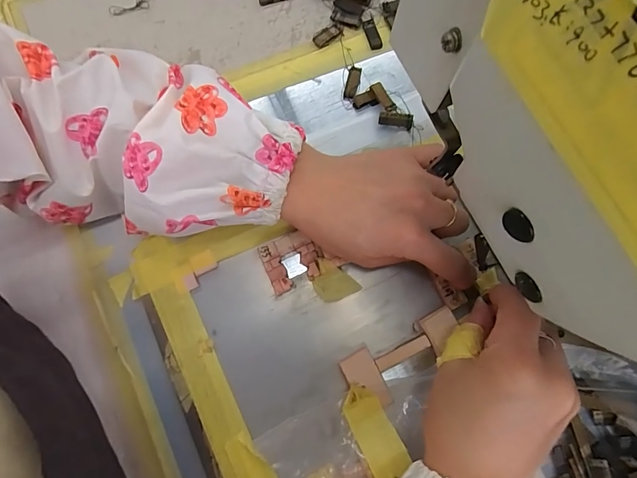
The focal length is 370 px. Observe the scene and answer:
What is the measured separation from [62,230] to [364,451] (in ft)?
0.842

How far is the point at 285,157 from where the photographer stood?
0.210 metres

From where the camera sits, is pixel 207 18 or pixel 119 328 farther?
pixel 207 18

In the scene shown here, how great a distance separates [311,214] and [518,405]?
0.140 m

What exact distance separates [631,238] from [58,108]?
25.1 cm

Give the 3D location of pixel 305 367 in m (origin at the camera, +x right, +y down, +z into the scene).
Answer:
(-0.009, 0.085, 0.243)

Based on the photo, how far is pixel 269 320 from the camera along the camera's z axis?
250mm

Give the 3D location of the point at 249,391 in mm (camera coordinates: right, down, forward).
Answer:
(-45, 99, 238)

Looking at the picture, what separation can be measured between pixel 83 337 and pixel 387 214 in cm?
22.1

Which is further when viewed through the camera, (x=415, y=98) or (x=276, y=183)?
(x=415, y=98)

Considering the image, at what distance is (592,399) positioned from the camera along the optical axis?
0.778ft

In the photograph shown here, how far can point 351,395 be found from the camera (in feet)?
0.748

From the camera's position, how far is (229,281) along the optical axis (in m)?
0.257

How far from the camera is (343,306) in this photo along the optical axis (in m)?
0.253

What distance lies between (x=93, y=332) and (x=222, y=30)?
0.838 ft

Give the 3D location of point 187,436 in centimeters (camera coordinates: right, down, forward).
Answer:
(-8.3, 12.6, 23.4)

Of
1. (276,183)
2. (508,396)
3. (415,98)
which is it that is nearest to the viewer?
(508,396)

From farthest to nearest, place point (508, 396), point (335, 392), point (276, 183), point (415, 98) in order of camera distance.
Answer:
point (415, 98) → point (335, 392) → point (276, 183) → point (508, 396)

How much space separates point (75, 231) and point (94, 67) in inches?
4.61

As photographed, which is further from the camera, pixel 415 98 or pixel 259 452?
pixel 415 98

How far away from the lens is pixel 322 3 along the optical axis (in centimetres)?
31.3

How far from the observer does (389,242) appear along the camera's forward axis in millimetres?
215

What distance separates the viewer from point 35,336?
0.203 m
